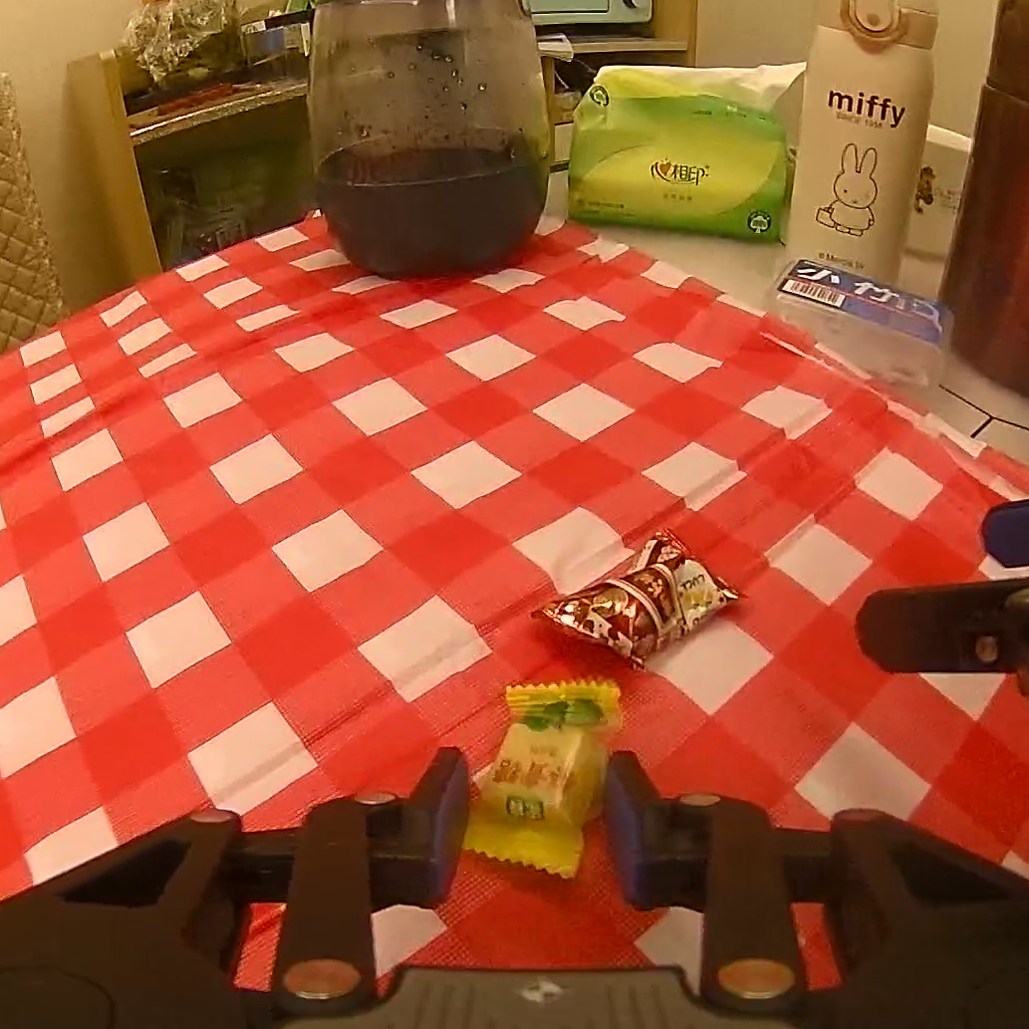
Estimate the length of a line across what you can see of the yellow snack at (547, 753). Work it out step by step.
Real size: about 4.2 cm
Edges: (519, 861), (566, 682)
Apparent size = sqrt((566 - 519)^2 + (861 - 682)^2) = 185 px
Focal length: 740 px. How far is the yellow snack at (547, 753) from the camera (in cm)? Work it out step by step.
Depth = focal length * real size / apparent size = 740 * 4.2 / 185 = 16.8 cm
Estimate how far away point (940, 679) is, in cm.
19.1
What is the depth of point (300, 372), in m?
0.30
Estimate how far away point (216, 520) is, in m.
0.24
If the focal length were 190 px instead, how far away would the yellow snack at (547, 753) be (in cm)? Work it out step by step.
Depth = focal length * real size / apparent size = 190 * 4.2 / 185 = 4.3 cm
